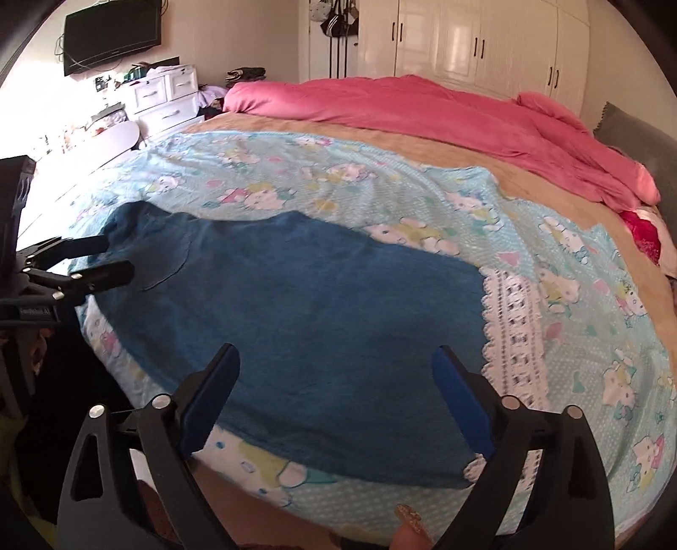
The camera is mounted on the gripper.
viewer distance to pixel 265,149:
51.1 cm
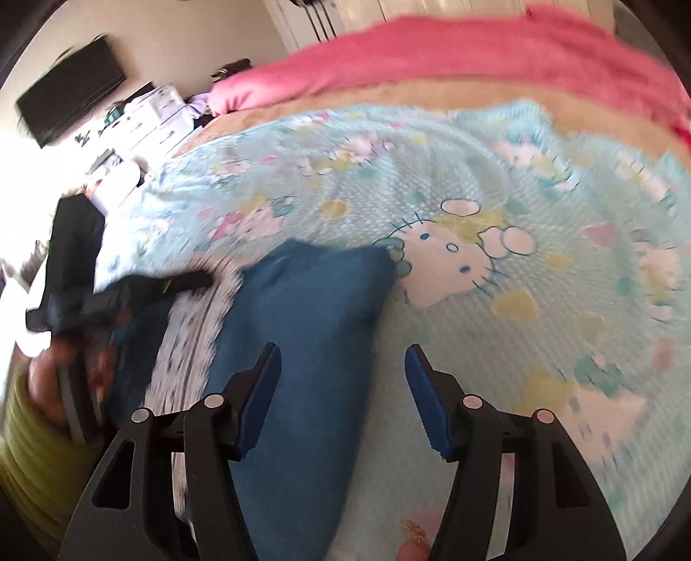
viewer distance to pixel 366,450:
12.2 cm
